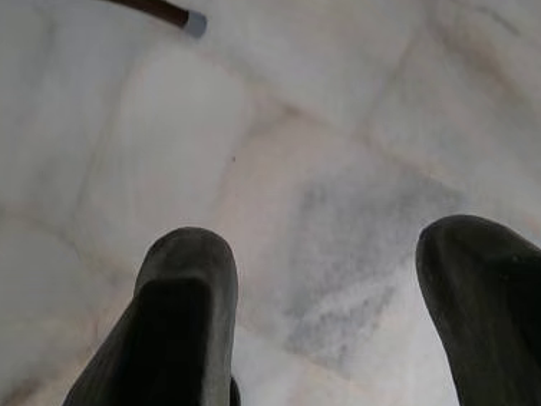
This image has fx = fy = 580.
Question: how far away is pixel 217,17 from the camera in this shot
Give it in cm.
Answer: 67.1 centimeters

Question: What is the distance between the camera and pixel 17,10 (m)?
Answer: 0.663 meters

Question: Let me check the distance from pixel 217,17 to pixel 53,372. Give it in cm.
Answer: 43.4 centimeters

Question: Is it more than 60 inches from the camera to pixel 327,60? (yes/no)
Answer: no

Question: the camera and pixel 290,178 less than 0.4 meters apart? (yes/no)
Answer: no

